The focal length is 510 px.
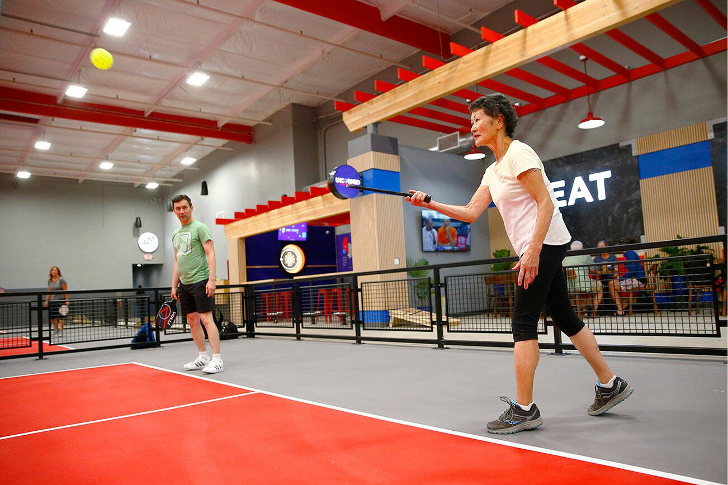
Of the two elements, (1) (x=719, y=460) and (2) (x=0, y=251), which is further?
(2) (x=0, y=251)

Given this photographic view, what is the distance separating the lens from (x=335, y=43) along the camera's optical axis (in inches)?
465

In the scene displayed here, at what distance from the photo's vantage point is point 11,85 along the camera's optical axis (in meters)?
12.7

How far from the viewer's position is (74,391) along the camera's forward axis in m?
3.98

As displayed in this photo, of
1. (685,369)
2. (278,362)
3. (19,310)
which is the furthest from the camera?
(19,310)

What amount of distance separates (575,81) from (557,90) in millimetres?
637

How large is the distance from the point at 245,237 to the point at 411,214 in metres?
5.93

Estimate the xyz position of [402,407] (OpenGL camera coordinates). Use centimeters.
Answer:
(22, -95, -291)

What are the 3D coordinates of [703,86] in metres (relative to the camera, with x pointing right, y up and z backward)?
(5.60, 2.58, -8.36)

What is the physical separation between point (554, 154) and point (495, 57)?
3.90 m

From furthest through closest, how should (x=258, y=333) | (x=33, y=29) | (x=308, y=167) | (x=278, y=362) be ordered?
1. (x=308, y=167)
2. (x=33, y=29)
3. (x=258, y=333)
4. (x=278, y=362)

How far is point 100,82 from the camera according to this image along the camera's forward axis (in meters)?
12.9

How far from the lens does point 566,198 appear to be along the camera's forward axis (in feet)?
34.2

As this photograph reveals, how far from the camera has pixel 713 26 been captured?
8.23 meters

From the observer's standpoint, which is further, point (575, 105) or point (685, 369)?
point (575, 105)

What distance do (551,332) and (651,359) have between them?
2.11 metres

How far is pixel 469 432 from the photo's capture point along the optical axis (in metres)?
2.34

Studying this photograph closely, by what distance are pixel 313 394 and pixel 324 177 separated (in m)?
13.0

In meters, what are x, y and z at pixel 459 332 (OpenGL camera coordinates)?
(1.12, -1.05, -5.91)

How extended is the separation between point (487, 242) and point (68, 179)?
57.6 feet

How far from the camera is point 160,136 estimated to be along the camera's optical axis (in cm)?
1667

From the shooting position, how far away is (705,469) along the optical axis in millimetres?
1727

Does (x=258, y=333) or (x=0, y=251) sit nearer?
(x=258, y=333)
